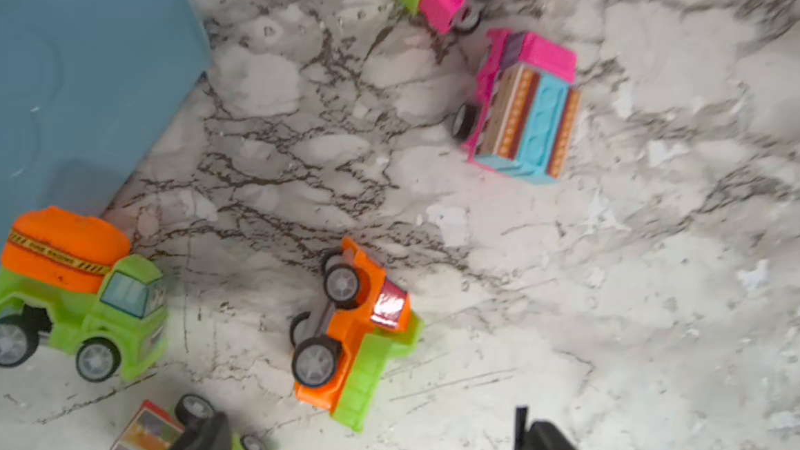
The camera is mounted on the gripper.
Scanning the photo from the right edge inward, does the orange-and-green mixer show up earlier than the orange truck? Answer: no
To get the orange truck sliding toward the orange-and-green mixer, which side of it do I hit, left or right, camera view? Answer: right
